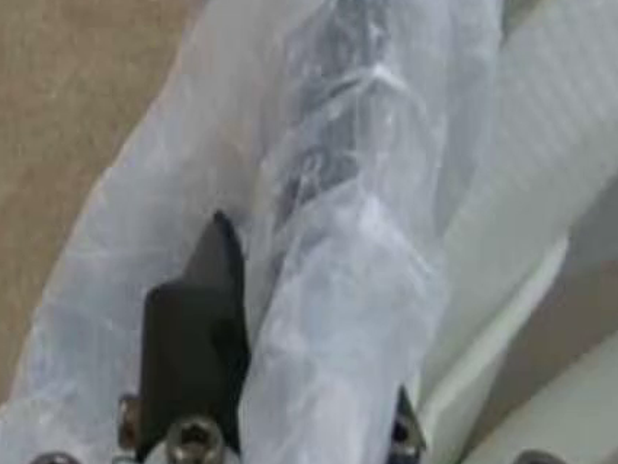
Prompt: Okay, how far behind the point at [346, 445] does the point at [538, 150] sit?
Response: 8.1 cm

Prompt: Under 20 cm from the camera, the point at [48, 213]? Return a boolean.
Response: false

Prompt: How far away does the point at [185, 230] sit from the point where this was shot?
Response: 14.6 cm

Prompt: What distance separates the point at [53, 226] from the camera?
Response: 41.2 cm

Prompt: what depth is the point at [194, 463] at
Response: 9.8 cm

Prompt: How far is it from the point at [53, 226] over to the point at [346, 445]?
Response: 35.3 cm

Prompt: camera to the point at [127, 28] distance pls
Response: 46.3 cm

